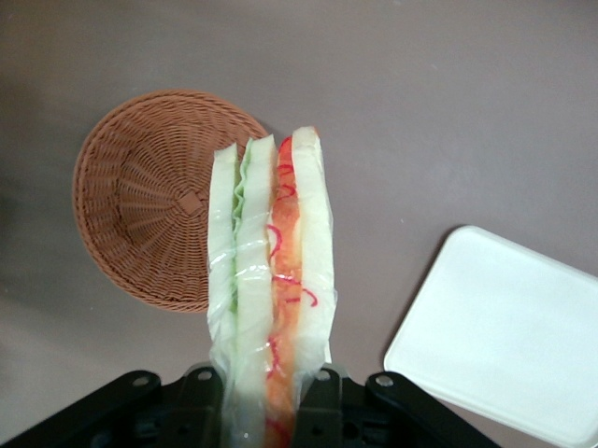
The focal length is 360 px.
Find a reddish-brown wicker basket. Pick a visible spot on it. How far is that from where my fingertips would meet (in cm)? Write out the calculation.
Where the fingertips would meet: pixel (274, 344), depth ≈ 16.3 cm
Reddish-brown wicker basket: pixel (144, 163), depth ≈ 50.0 cm
Forward = object depth − fingertip depth = 50.0 − 16.3 = 33.7 cm
Right of the fingertips ≈ -20.6 cm
Down from the fingertips ≈ -14.3 cm
Straight-line distance = √(forward² + right² + down²) = √(33.7² + (-20.6)² + (-14.3)²) = 42.0 cm
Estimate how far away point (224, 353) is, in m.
0.118
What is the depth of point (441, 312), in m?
0.544
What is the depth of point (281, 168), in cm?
15.5
